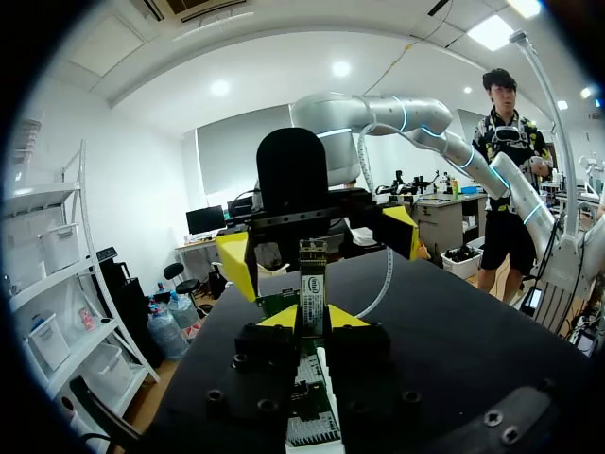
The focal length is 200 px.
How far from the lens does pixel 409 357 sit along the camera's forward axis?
0.788ft

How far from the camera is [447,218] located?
1.662 meters

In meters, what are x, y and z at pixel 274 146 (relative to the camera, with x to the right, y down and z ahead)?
(-0.036, -0.081, 0.176)

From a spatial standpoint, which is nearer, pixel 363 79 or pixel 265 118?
pixel 363 79

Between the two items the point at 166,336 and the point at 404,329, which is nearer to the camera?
the point at 404,329

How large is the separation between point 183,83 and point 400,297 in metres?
2.765

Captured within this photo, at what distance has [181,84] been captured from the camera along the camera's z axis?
4.835 feet

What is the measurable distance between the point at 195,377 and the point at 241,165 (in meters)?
3.043

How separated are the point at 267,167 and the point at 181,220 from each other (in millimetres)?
3103

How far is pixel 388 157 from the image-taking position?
3.011 metres

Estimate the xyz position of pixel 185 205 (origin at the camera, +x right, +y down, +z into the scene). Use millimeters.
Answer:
(-2070, -419, 2775)

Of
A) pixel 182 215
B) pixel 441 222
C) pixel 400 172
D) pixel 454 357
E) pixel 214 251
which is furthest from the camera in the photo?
pixel 214 251

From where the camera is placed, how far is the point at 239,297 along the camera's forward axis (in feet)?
1.919

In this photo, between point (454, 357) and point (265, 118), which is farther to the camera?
point (265, 118)

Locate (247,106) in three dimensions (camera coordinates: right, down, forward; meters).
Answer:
(-0.997, -1.919, 2.508)

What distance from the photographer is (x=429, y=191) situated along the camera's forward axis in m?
2.700

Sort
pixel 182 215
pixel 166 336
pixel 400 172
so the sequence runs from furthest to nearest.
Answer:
pixel 182 215, pixel 400 172, pixel 166 336

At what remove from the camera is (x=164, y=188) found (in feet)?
7.335

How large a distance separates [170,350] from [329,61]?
3381 millimetres

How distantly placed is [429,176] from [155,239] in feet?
14.273

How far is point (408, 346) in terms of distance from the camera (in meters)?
0.265

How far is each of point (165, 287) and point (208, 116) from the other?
100.09 inches

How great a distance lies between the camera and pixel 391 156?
9.859ft
